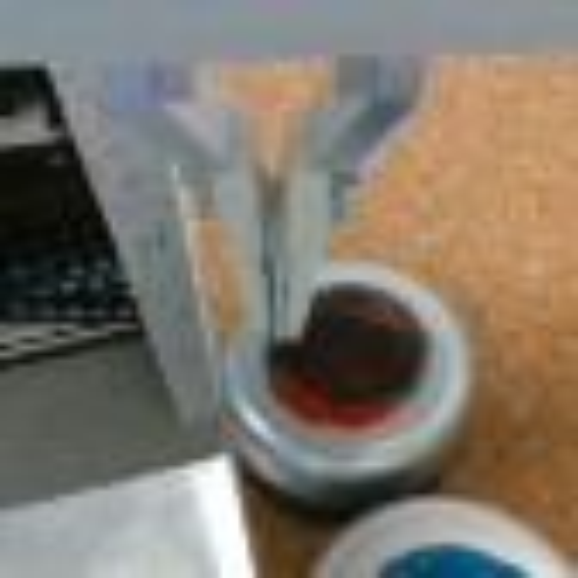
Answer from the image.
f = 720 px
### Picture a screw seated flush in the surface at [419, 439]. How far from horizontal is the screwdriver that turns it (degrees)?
51

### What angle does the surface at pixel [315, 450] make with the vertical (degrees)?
67

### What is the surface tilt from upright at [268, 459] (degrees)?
13

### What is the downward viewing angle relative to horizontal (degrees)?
53

